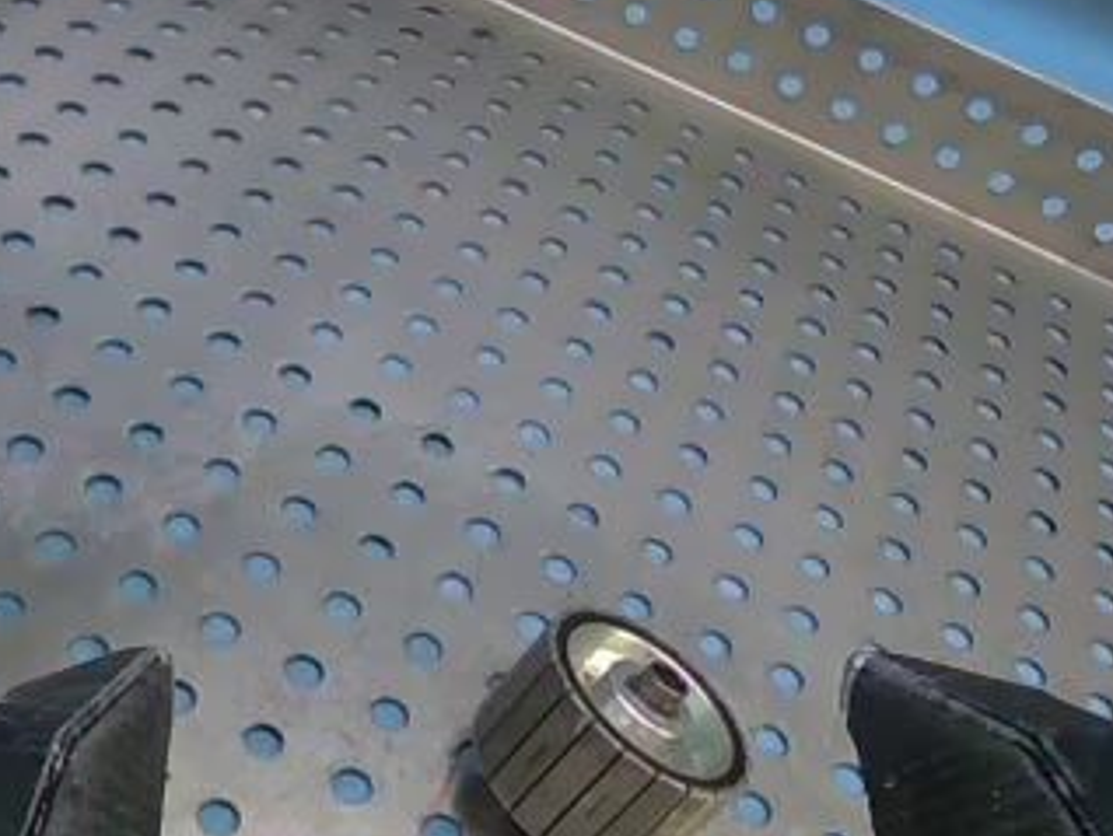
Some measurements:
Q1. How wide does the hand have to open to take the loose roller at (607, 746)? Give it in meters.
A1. 0.034

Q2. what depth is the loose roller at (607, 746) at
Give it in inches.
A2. 7.4

